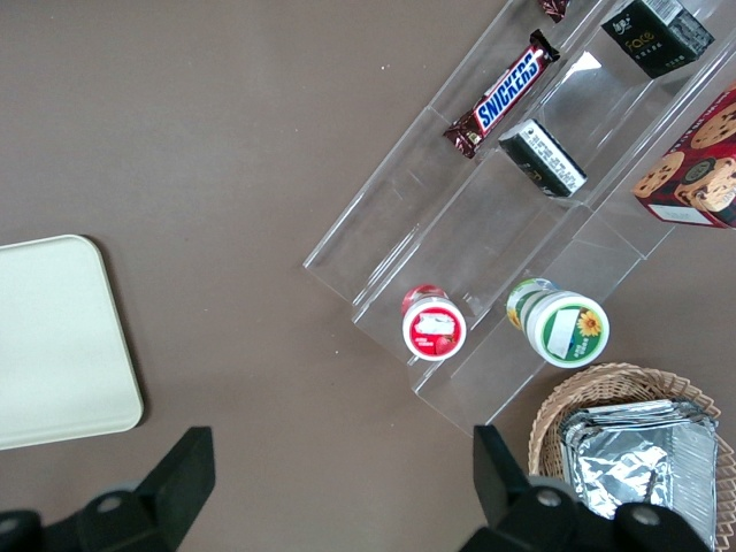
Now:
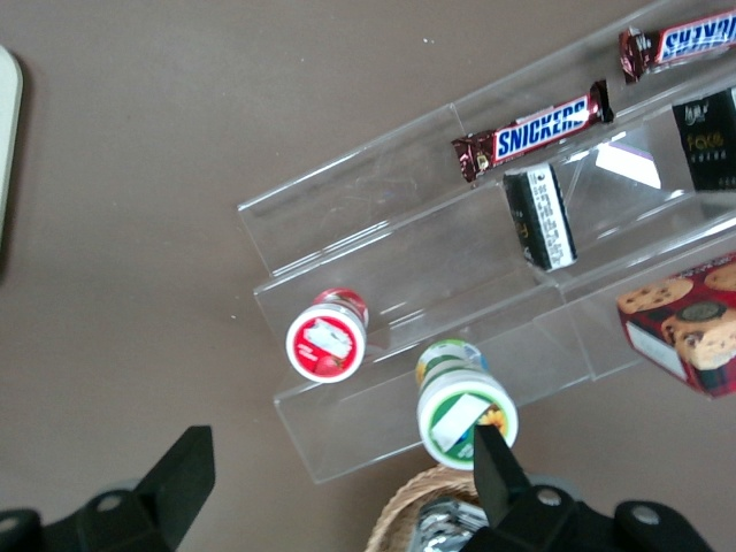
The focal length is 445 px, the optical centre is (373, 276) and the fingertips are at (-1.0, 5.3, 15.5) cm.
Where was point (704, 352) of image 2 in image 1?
[714, 198]
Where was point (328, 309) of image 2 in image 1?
[424, 304]
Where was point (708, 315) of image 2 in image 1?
[705, 170]
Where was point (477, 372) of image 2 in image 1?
[557, 292]
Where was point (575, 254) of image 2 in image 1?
[584, 173]
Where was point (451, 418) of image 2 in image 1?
[557, 332]
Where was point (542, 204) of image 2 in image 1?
[541, 150]
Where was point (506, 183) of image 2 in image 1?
[504, 147]
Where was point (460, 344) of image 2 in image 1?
[532, 281]
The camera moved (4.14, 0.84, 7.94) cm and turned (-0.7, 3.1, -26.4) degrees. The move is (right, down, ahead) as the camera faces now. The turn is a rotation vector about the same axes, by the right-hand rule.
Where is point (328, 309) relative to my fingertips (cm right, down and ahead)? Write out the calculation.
Match in image 1: (424, 304)
Lens distortion: small
With the camera's turn undone = (424, 304) rotated by (0.7, -3.1, 26.4) degrees = (384, 313)
Disparity in x = 384 − 328 = 56 px
Pixels from centre = 384 − 373 = 11 px
Depth = (focal length × move right − pixels from centre × move ahead) / disparity = (445 × 4.14 − 11 × 7.94) / 56 = (1842.3 − 87.34) / 56 = 1754.96 / 56 = 31.3 cm
Right of the camera = (x − centre x) × depth / focal length = (328 − 373) × 31.3 / 445 = -3.2 cm
Down from the camera = (y − centre y) × depth / focal length = (309 − 276) × 31.3 / 445 = 2.3 cm
Offset = (right, down, depth) − fingertips = (-3.2, 2.3, 31.3) − (-1.0, 5.3, 15.5) = (-2.2, -3.0, 15.8) cm
Between the fingers? no
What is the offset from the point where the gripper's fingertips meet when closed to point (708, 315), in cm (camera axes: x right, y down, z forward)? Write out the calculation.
Match in image 1: (705, 170)
Lens distortion: small
With the camera's turn undone = (705, 170) rotated by (0.7, -3.1, 26.4) degrees = (683, 316)
Disparity in x = 683 − 708 = -25 px
Pixels from centre = 683 − 373 = 310 px
Depth = (focal length × move right − pixels from centre × move ahead) / disparity = (445 × 4.14 − 310 × 7.94) / (-25) = (1842.3 − 2461.4) / (-25) = -619.1 / (-25) = 24.8 cm
Right of the camera ≈ 19.0 cm
Down from the camera ≈ 2.2 cm
Offset = (right, down, depth) − fingertips = (19.0, 2.2, 24.8) − (-1.0, 5.3, 15.5) = (20.0, -3.1, 9.3) cm
Between the fingers? no
